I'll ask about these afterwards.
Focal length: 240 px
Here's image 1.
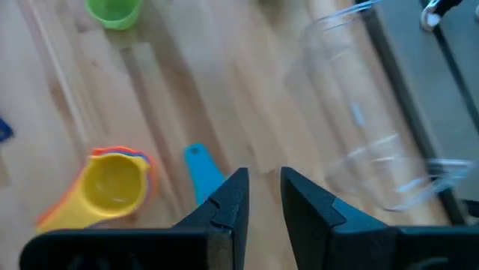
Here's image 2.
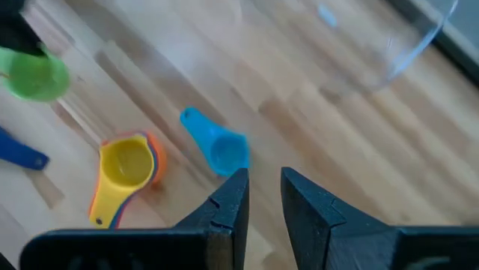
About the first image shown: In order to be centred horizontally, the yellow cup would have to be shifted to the right.
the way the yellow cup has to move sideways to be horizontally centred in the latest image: right.
